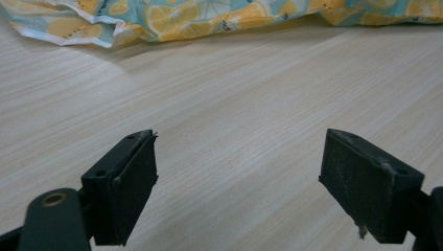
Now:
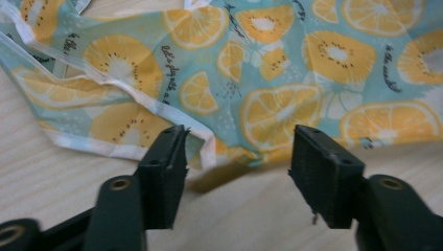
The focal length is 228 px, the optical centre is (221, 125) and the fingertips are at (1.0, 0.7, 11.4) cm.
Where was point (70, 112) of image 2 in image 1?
[32, 17]
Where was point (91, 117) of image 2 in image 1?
[47, 22]
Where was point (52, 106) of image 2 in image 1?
[19, 13]
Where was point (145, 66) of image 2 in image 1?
out of view
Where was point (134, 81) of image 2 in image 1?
[78, 4]
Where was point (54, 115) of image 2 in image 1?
[21, 18]
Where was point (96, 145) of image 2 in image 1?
[52, 38]
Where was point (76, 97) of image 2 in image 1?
[36, 9]
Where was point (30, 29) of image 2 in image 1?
out of view
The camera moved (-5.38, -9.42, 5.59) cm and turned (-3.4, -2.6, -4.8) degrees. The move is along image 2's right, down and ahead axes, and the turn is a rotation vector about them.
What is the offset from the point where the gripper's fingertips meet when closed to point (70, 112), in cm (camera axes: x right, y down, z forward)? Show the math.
Same point in image 1: (32, 17)
Lens distortion: small
Without the rotation = (32, 17) rotated by (3.4, 2.6, 4.8) degrees = (53, -11)
Parallax in y = -11 - 112 = -123 px
Pixels from centre = -11 - 125 = -136 px
Depth = (focal length * move down - pixels from centre * move ahead) / parallax = (228 * (-9.42) - (-136) * 5.59) / (-123) = (-2147.76 - (-760.24)) / (-123) = -1387.52 / (-123) = 11.3 cm
Right of the camera = (x - centre x) * depth / focal length = (70 - 221) * 11.3 / 228 = -7.5 cm
Down from the camera = (y - centre y) * depth / focal length = (112 - 125) * 11.3 / 228 = -0.6 cm
From the fingertips = (right, down, depth) - fingertips = (-7.5, -0.6, 11.3) - (1.0, 0.7, 11.4) = (-8.5, -1.3, -0.1) cm
Between the fingers? no
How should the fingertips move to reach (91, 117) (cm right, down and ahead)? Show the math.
Same point in image 1: (47, 22)
Lens distortion: small
Without the rotation = (47, 22) rotated by (3.4, 2.6, 4.8) degrees = (67, -5)
Parallax in y = -5 - 117 = -122 px
Pixels from centre = -5 - 125 = -130 px
Depth = (focal length * move down - pixels from centre * move ahead) / parallax = (228 * (-9.42) - (-130) * 5.59) / (-122) = (-2147.76 - (-726.7)) / (-122) = -1421.06 / (-122) = 11.6 cm
Right of the camera = (x - centre x) * depth / focal length = (91 - 221) * 11.6 / 228 = -6.6 cm
Down from the camera = (y - centre y) * depth / focal length = (117 - 125) * 11.6 / 228 = -0.4 cm
From the fingertips = (right, down, depth) - fingertips = (-6.6, -0.4, 11.6) - (1.0, 0.7, 11.4) = (-7.6, -1.1, 0.2) cm
Between the fingers? no
